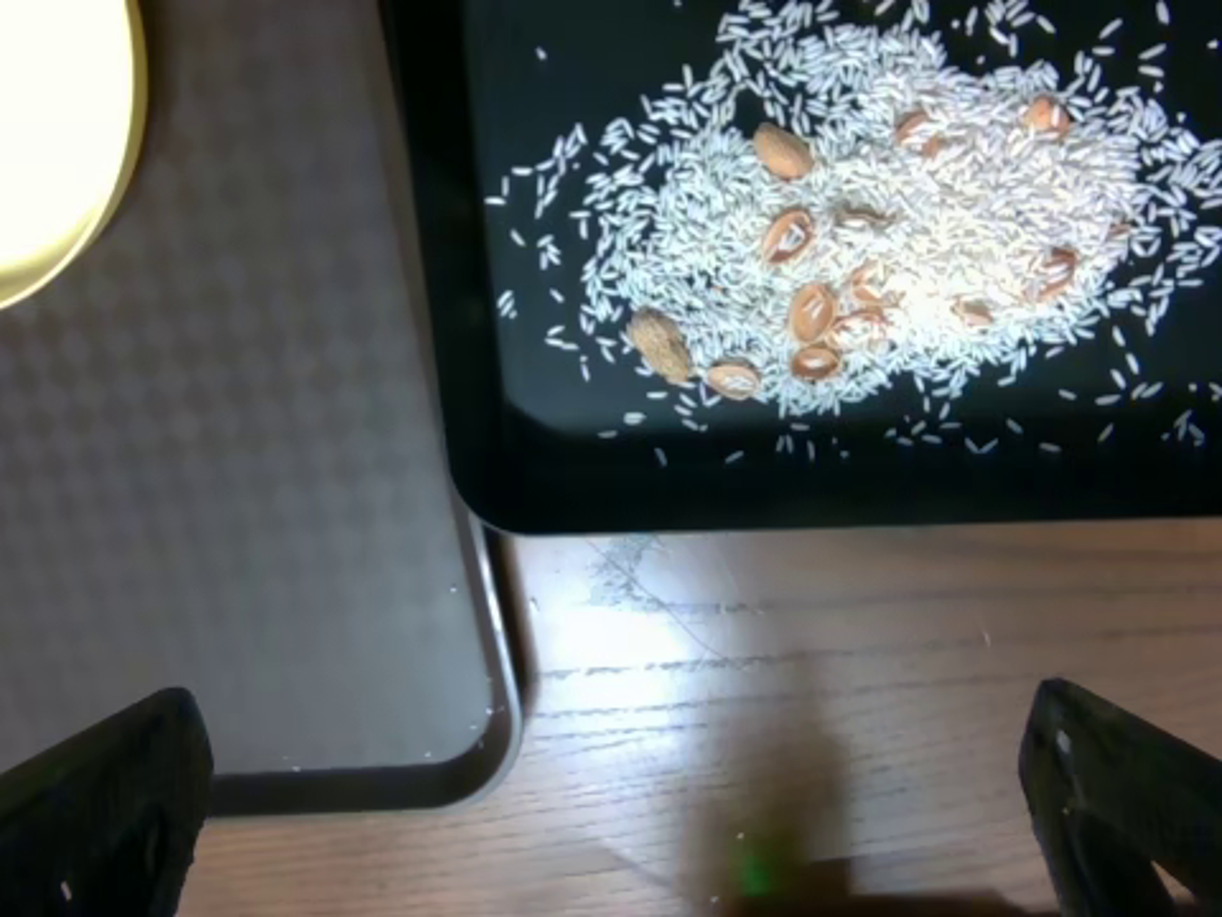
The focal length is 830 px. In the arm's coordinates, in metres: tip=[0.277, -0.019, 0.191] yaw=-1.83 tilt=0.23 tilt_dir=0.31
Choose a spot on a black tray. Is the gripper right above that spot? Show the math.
Black tray: pixel (530, 419)
Where the gripper would land: (672, 418)
Gap right in the image ≈ -0.051 m
Gap up in the image ≈ -0.002 m
Image right, in the arm's axes = (cos(yaw), sin(yaw)) = (cos(-1.83), sin(-1.83)) = (-0.256, -0.967)
Image up, in the arm's axes = (-sin(yaw), cos(yaw)) = (0.967, -0.256)
Move = gap right * image right + gap up * image up = -0.051 * (-0.256, -0.967) + (-0.002) * (0.967, -0.256) = (0.011, 0.050) m
Goal = tip + move = (0.277, -0.019) + (0.011, 0.050) = (0.288, 0.031) m
Length of the move = sqrt(0.011^2 + 0.050^2) = 0.051 m
Lined up (within 0.02 m)? 0.051 >= 0.02, so no
